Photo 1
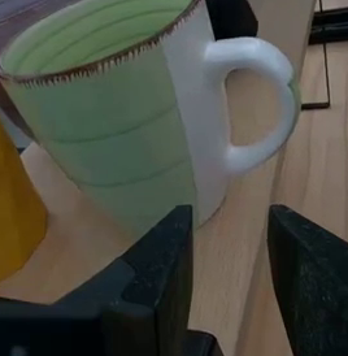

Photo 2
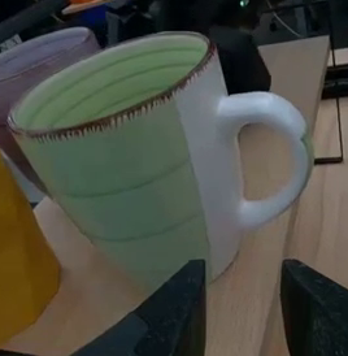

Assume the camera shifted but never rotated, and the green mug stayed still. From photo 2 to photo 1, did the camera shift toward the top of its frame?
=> No
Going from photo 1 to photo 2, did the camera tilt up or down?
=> Up
